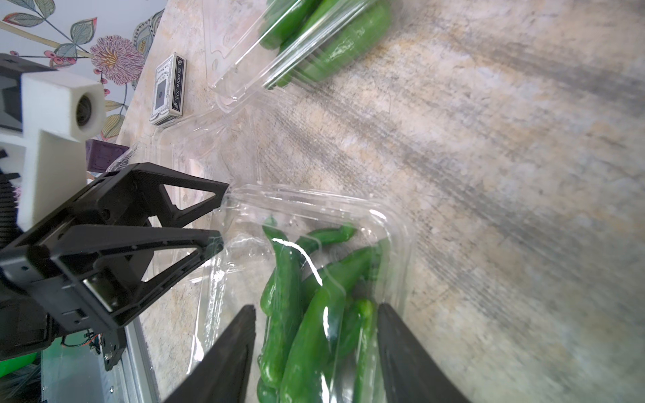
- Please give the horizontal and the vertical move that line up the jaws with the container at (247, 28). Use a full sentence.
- The end effector points straight at the container at (247, 28) after shifting 3.2 inches left and 5.2 inches up.
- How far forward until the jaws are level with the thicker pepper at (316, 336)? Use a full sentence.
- In the gripper's forward direction, the gap from the tips to the thicker pepper at (316, 336) measures 0.4 inches.
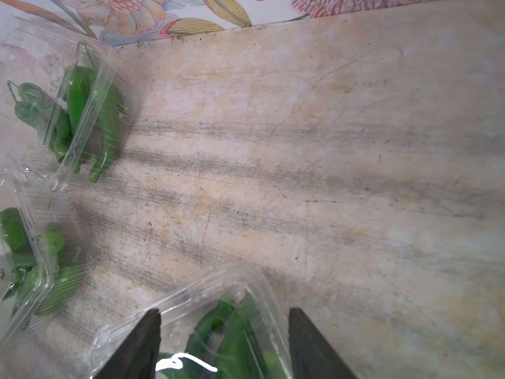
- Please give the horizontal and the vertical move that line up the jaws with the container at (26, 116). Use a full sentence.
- The end effector points straight at the container at (26, 116) after shifting 8.6 inches left and 1.9 inches up.
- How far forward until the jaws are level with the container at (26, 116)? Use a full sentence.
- In the gripper's forward direction, the gap from the tips to the container at (26, 116) measures 7.6 inches.
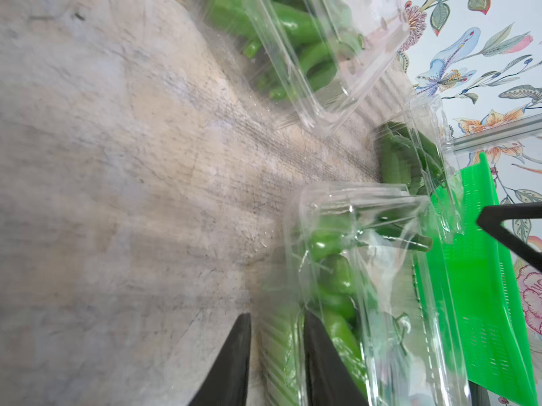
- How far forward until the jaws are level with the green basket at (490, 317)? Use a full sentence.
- In the gripper's forward direction, the gap from the tips to the green basket measures 4.5 inches.
